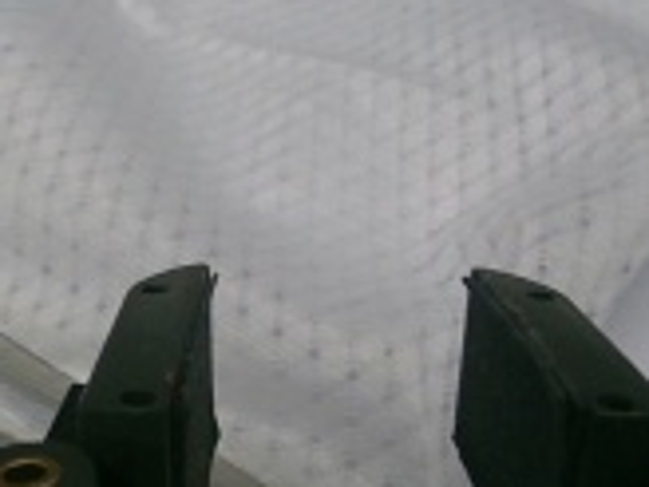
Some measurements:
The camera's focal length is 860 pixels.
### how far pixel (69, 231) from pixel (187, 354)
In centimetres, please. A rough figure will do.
9 cm.

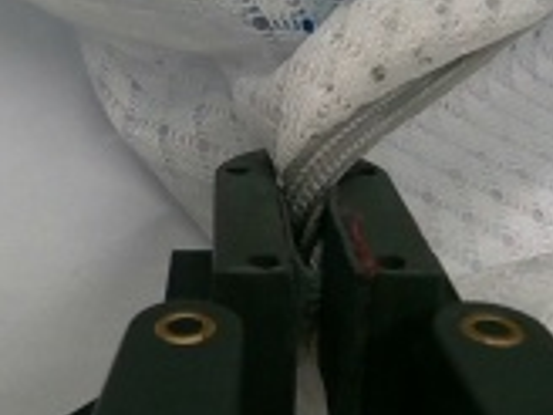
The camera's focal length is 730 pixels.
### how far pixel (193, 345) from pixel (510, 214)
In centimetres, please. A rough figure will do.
8 cm.

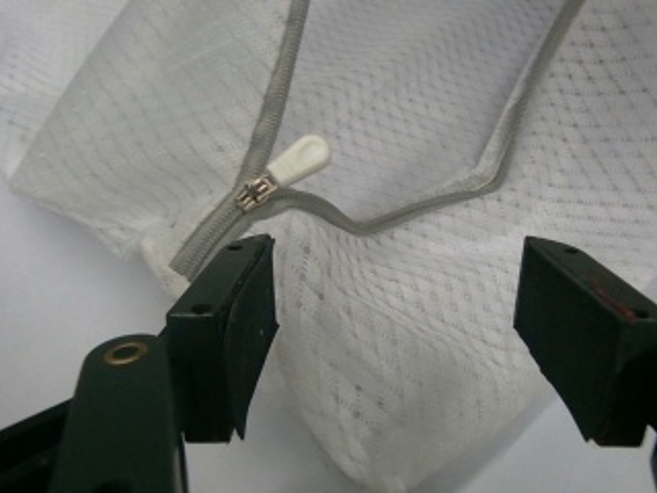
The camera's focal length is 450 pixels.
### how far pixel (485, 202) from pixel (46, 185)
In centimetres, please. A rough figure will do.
16 cm.

